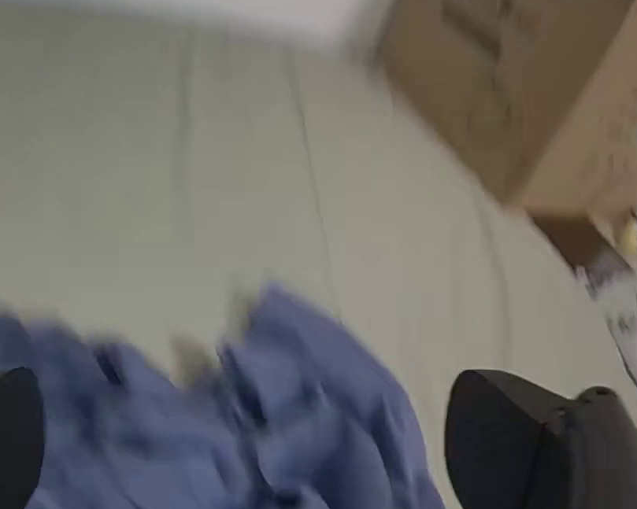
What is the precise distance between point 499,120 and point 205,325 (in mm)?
648

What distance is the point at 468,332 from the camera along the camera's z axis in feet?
1.701

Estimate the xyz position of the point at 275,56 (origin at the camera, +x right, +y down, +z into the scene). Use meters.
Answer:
(-0.080, -0.403, 0.850)

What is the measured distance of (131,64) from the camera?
0.607 metres

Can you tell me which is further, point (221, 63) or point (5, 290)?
point (221, 63)

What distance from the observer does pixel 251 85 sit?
2.343 feet

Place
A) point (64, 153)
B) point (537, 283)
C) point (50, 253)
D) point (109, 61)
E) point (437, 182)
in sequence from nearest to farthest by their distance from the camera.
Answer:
point (50, 253) → point (64, 153) → point (109, 61) → point (537, 283) → point (437, 182)

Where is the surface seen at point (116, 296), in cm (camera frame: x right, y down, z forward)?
(-17.0, 4.0, 35.7)

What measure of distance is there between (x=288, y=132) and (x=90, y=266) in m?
0.385

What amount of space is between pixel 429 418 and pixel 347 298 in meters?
0.149

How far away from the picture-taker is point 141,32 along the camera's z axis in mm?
698

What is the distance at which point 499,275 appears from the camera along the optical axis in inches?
24.84

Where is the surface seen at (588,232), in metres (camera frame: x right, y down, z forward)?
(0.610, -0.024, 0.909)

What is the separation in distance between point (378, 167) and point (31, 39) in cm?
59.7

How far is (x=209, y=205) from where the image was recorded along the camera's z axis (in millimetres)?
477

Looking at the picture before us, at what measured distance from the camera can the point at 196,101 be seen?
2.002 feet

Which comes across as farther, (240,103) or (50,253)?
(240,103)

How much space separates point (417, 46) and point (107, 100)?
0.726 m

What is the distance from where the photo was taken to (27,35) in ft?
1.788

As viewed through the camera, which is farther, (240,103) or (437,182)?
(437,182)

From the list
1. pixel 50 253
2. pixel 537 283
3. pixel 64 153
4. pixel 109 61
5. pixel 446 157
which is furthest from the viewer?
pixel 446 157

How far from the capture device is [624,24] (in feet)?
1.714

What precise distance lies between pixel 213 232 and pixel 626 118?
2.471 ft
